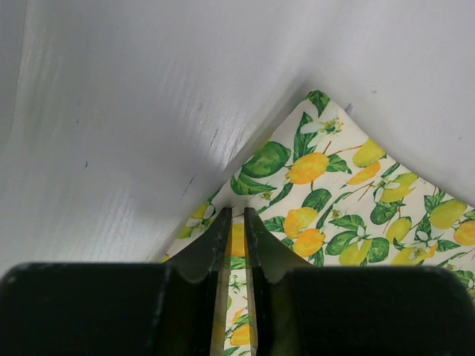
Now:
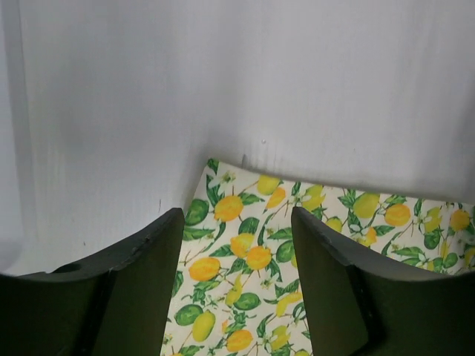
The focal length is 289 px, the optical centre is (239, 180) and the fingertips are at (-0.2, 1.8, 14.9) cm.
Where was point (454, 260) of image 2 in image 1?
out of view
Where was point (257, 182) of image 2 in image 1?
[359, 147]
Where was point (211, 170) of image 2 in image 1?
[314, 108]
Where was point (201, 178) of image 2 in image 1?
[291, 114]
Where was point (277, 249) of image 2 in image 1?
[332, 238]
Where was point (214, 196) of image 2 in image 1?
[301, 146]
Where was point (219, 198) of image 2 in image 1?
[306, 152]
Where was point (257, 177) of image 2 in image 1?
[364, 140]
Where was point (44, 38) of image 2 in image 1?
out of view
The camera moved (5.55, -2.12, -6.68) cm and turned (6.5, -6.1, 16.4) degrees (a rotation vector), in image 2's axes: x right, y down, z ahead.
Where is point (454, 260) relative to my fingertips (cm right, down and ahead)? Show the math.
Same point in image 1: out of view, so can't triangulate
Estimated depth ≈ 28.2 cm
Right of the camera ≈ 21.4 cm
Down from the camera ≈ 8.0 cm
Offset = (right, down, depth) - fingertips = (21.4, 8.0, 28.2) - (-0.2, 1.8, 14.9) = (21.6, 6.2, 13.3) cm
Would the fingertips close on that exact spot? no
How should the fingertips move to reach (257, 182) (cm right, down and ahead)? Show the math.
Same point in image 1: (359, 147)
Lens distortion: small
With the camera's turn undone = (359, 147) rotated by (-6.5, 6.1, -16.4) degrees = (384, 141)
Parallax in x = 384 - 257 = 127 px
Pixels from centre = 384 - 239 = 145 px
Depth = (focal length · move right - pixels from centre · move ahead) / parallax = (289 · 5.55 - 145 · (-6.68)) / 127 = (1603.95 - (-968.6)) / 127 = 2572.55 / 127 = 20.3 cm
Right of the camera = (x - centre x) · depth / focal length = (257 - 239) · 20.3 / 289 = 1.3 cm
Down from the camera = (y - centre y) · depth / focal length = (182 - 180) · 20.3 / 289 = 0.1 cm
Offset = (right, down, depth) - fingertips = (1.3, 0.1, 20.3) - (-0.2, 1.8, 14.9) = (1.5, -1.7, 5.4) cm
Would the fingertips close on that exact spot? no
